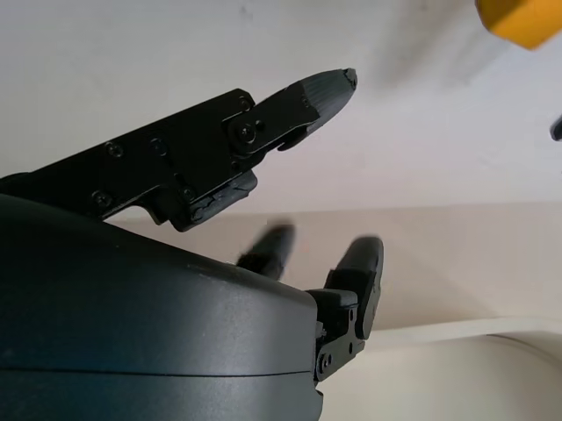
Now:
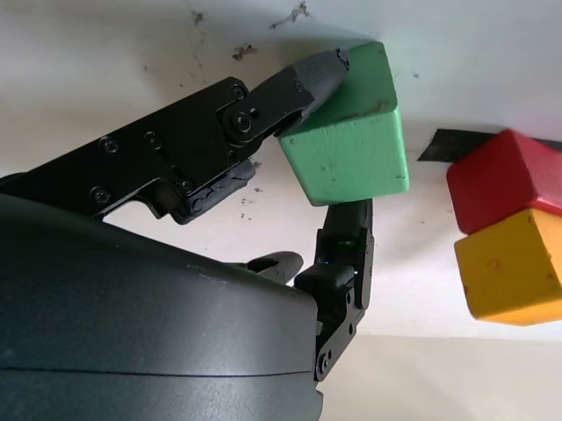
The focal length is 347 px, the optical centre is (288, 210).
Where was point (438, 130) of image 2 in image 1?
out of view
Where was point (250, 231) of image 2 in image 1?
[246, 34]
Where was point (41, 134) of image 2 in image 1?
out of view
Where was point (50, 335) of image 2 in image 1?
on the gripper
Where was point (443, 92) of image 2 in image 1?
out of view
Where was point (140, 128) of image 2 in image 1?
on the gripper
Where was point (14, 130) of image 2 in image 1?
out of view
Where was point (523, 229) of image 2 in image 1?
out of view
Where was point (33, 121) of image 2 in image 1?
out of view
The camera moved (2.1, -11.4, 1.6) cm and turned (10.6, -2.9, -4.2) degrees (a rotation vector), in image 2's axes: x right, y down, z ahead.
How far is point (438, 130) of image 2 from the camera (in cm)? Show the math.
In image 1: out of view, so can't triangulate
Depth by eye ≈ 19.1 cm
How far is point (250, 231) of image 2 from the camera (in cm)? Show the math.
In image 1: (246, 34)
Lens distortion: small
Without the rotation = (246, 34) rotated by (-10.6, 2.9, 4.2) degrees = (276, 107)
Parallax in y = 107 - 231 = -124 px
Pixels from centre = 107 - 210 = -103 px
Depth = (focal length × move down - pixels from centre × move ahead) / parallax = (347 × (-11.4) - (-103) × 1.6) / (-124) = (-3955.8 - (-164.8)) / (-124) = -3791 / (-124) = 30.6 cm
